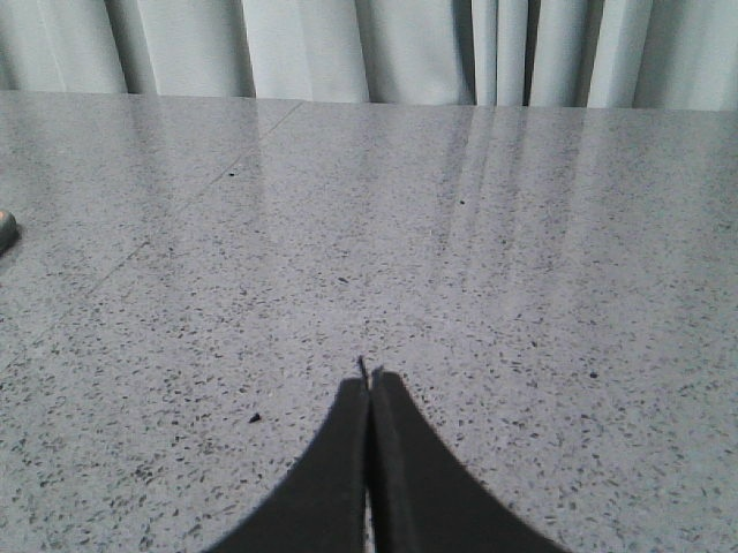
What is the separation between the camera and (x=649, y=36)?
0.55 metres

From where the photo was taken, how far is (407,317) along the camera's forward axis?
0.854ft

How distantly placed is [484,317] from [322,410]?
91 mm

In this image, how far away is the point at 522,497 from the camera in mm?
177

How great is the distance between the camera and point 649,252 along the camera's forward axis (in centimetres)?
30.9

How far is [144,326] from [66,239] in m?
0.12

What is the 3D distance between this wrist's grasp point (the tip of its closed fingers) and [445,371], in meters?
0.11

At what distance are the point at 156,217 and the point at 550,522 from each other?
0.29 m

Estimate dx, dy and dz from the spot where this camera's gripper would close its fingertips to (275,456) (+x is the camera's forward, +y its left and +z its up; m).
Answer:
(0.075, 0.034, -0.033)

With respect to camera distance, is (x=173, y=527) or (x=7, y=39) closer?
(x=173, y=527)

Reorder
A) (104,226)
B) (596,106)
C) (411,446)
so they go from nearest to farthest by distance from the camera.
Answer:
(411,446) → (104,226) → (596,106)

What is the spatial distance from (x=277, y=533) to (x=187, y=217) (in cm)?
32.1

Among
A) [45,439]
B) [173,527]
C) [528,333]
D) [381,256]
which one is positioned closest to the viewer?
[173,527]

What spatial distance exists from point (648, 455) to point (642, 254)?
5.79 inches

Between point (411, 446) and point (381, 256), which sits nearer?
point (411, 446)

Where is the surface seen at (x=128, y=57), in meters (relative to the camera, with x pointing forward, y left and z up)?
(0.669, 0.287, 0.244)

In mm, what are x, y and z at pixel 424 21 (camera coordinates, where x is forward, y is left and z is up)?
(614, -56, 263)

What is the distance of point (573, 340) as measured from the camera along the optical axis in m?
0.24

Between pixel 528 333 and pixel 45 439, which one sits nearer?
pixel 45 439

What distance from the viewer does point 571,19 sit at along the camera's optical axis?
1.832ft

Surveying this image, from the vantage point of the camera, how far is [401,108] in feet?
1.90

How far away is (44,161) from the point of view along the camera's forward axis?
1.506 feet

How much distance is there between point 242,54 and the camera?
2.139ft

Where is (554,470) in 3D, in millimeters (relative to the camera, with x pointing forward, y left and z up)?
(185, -59, -67)

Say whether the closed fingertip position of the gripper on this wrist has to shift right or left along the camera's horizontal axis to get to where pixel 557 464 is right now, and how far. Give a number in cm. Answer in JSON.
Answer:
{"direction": "right", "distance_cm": 6.0}

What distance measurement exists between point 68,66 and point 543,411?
682 mm

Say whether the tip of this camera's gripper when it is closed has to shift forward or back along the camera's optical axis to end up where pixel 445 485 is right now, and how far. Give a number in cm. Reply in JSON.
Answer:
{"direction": "back", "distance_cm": 4.3}
